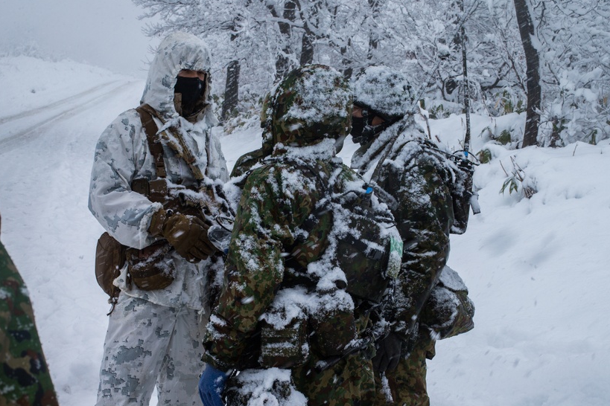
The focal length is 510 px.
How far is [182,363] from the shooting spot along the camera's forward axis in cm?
234

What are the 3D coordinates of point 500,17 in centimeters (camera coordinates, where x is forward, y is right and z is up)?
(1030, 390, 371)

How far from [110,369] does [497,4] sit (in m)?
10.2

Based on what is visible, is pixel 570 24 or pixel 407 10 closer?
pixel 570 24

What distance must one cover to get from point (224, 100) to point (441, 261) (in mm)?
16706

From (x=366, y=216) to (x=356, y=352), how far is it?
502mm

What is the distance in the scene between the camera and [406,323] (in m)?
2.30

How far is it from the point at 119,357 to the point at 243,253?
901 mm

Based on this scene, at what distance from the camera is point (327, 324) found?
5.76 ft

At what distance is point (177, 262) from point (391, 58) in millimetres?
12491

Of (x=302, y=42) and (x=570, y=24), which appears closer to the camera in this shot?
(x=570, y=24)

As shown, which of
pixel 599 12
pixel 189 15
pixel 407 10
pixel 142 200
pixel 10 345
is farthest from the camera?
pixel 189 15

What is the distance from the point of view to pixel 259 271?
165 cm

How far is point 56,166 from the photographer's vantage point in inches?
393

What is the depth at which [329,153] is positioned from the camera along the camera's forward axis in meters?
1.93

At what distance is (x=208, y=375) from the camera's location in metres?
1.73

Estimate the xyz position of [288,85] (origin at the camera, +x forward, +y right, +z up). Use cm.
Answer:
(188, -6, 43)

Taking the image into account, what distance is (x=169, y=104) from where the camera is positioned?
2442 millimetres

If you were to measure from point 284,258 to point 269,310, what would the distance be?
0.60ft

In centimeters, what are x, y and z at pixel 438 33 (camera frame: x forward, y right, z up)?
(956, 247, 314)

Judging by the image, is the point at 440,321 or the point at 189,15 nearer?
the point at 440,321

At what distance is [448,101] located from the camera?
10.8 meters

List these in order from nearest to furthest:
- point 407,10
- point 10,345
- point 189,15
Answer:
1. point 10,345
2. point 407,10
3. point 189,15
